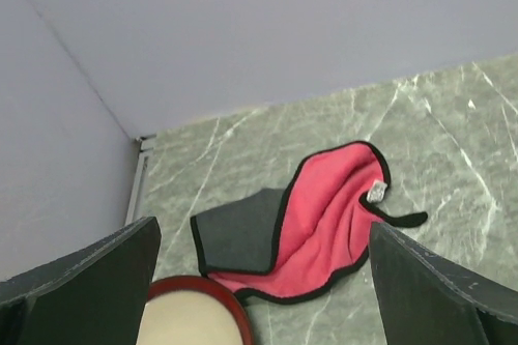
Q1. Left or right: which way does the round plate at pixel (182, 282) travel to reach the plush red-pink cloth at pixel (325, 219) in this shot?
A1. right

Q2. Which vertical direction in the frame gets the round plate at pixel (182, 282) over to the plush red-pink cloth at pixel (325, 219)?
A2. up

